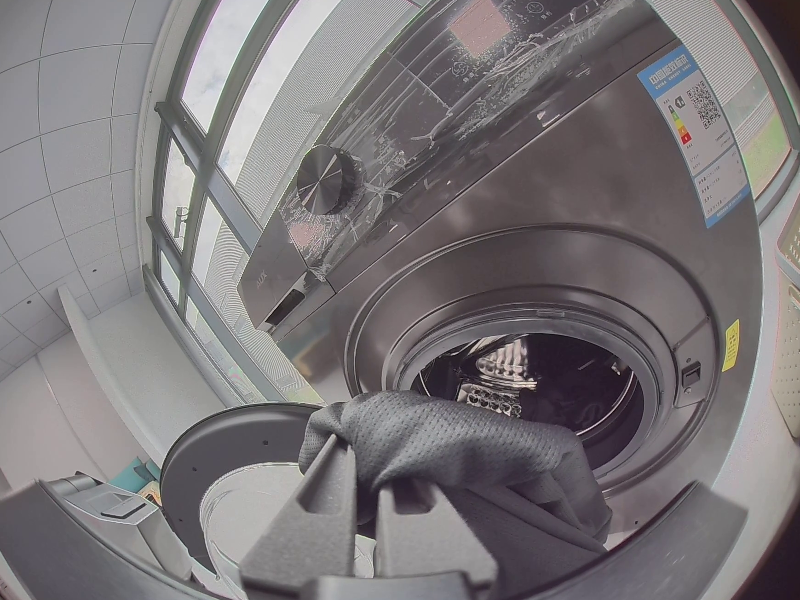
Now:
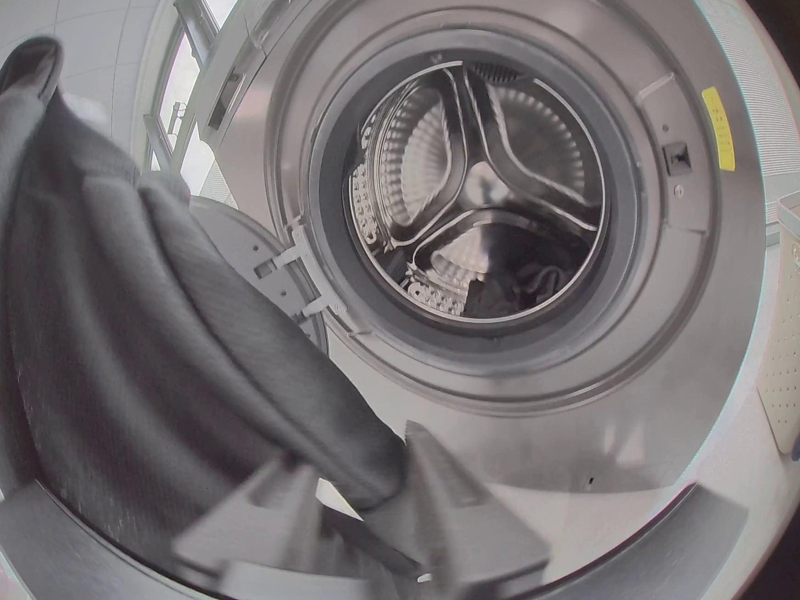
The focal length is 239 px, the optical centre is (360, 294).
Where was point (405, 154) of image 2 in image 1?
hidden
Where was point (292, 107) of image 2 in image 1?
[372, 339]
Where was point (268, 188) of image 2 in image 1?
[349, 385]
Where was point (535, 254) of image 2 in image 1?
[571, 355]
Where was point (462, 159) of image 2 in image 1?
hidden
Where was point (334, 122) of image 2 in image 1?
[425, 366]
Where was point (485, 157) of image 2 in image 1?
hidden
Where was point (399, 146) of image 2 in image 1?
hidden
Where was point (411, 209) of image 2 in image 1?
hidden
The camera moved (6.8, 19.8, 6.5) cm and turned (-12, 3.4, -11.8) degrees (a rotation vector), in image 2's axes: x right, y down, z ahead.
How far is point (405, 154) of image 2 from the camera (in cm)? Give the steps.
Same point in image 1: hidden, so can't triangulate
Estimated depth: about 45.2 cm
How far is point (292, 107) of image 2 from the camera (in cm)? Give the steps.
Same point in image 1: (372, 339)
Lens distortion: too large to triangulate
Estimated depth: about 21.4 cm
